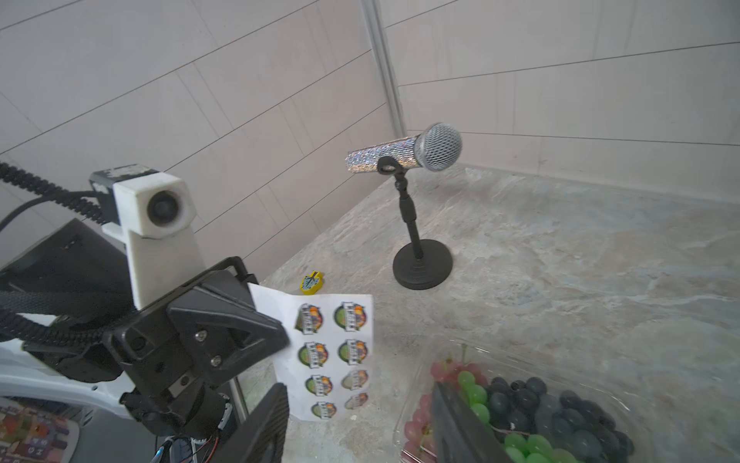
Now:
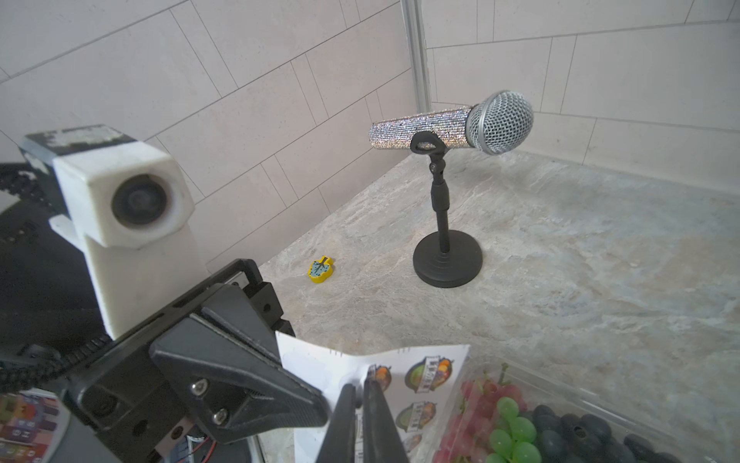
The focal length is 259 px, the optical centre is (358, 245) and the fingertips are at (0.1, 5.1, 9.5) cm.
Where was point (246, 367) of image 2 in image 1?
[232, 312]
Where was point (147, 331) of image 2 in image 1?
[164, 300]
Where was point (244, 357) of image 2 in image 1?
[231, 307]
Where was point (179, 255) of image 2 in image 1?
[185, 251]
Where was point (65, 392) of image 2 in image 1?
[111, 337]
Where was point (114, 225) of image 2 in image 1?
[147, 222]
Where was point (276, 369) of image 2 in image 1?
[252, 312]
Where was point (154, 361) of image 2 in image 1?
[170, 316]
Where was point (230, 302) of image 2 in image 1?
[222, 279]
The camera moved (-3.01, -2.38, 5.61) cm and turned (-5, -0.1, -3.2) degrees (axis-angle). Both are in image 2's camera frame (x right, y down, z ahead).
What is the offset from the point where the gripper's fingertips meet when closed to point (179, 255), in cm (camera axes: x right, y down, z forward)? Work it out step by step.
In image 1: (185, 251)
Lens distortion: small
Without the rotation = (185, 251) rotated by (5, 0.1, 3.2) degrees = (186, 219)
Parallax in y = 219 − 255 = -36 px
Pixels from centre = 219 − 245 = -26 px
Depth = (focal length × move down − pixels from centre × move ahead) / parallax = (259 × (-2.38) − (-26) × 5.61) / (-36) = (-616.42 − (-145.86)) / (-36) = -470.56 / (-36) = 13.1 cm
Right of the camera = (x − centre x) × depth / focal length = (179 − 358) × 13.1 / 259 = -9.1 cm
Down from the camera = (y − centre y) × depth / focal length = (255 − 245) × 13.1 / 259 = 0.5 cm
Offset = (right, down, depth) − fingertips = (-9.1, 0.5, 13.1) − (0.1, 5.1, 9.5) = (-9.2, -4.6, 3.6) cm
Would closing now pinch that exact spot? no
